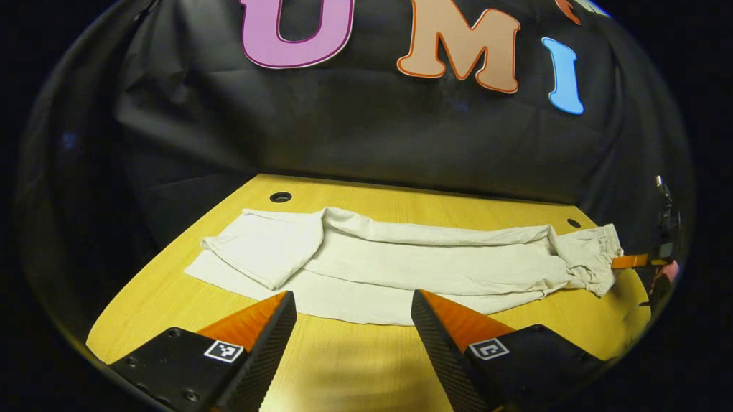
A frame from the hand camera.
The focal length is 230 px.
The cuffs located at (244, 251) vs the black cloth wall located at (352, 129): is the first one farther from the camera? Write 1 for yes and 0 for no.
0
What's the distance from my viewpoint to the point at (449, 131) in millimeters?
468
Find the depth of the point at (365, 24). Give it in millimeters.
319
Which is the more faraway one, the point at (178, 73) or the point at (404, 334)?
point at (178, 73)
